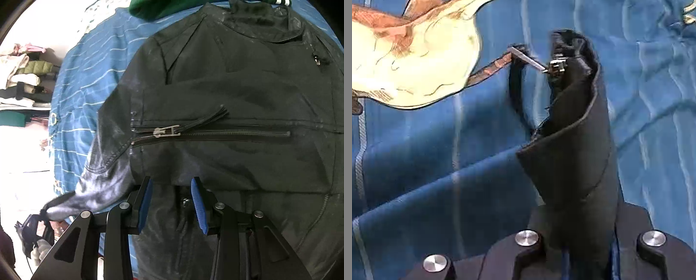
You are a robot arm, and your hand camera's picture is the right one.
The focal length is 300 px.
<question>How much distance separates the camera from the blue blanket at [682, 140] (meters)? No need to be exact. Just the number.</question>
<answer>0.34</answer>
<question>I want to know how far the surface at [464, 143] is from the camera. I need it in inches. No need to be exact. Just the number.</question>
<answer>8</answer>
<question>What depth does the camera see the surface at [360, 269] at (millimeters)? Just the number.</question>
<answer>168</answer>
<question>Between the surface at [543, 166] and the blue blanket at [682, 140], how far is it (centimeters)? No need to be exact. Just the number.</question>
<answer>33</answer>
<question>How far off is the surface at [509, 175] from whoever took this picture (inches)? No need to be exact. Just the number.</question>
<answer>9</answer>
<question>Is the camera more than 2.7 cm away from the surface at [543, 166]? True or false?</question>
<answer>True</answer>
